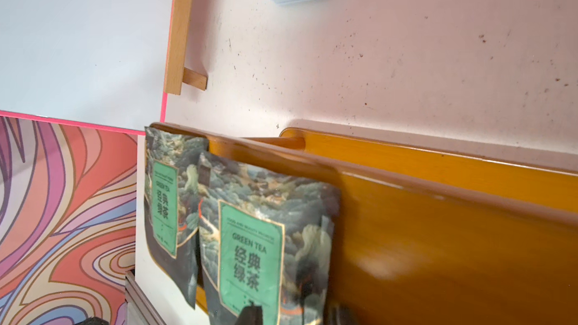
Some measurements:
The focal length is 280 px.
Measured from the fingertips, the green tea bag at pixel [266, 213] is 38 mm away.
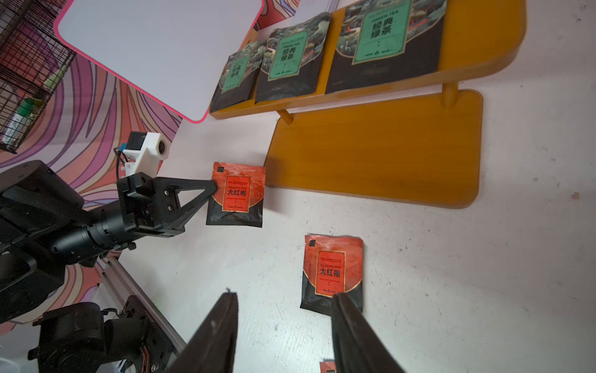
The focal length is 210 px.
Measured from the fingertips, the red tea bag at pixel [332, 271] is 181 mm away.
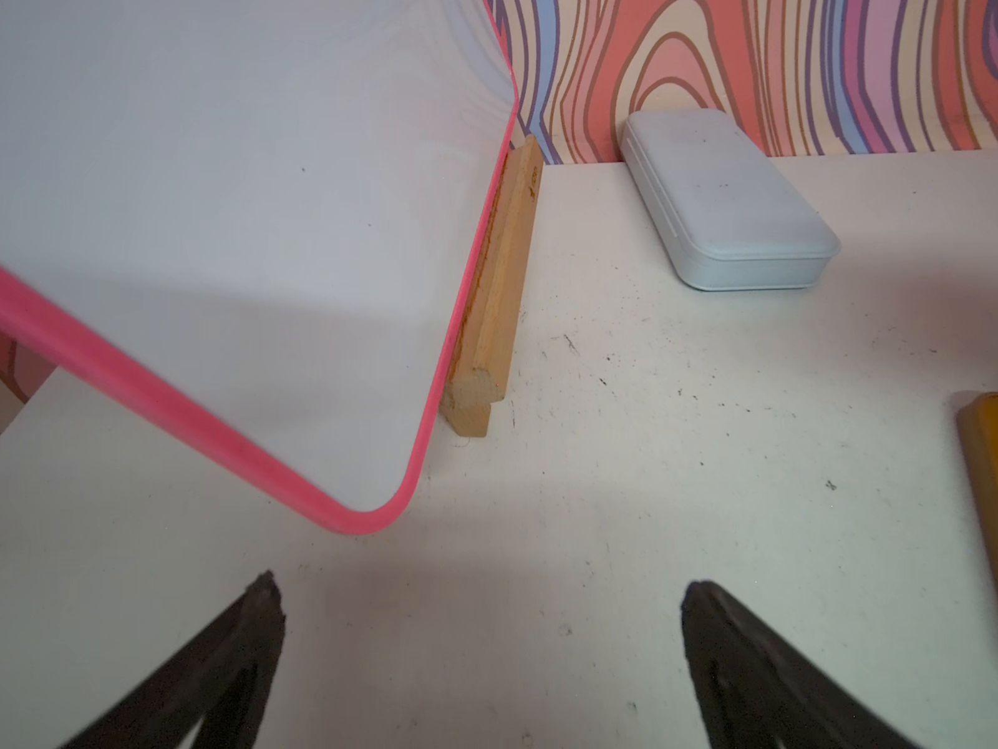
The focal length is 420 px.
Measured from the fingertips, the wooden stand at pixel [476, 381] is 79 mm away.
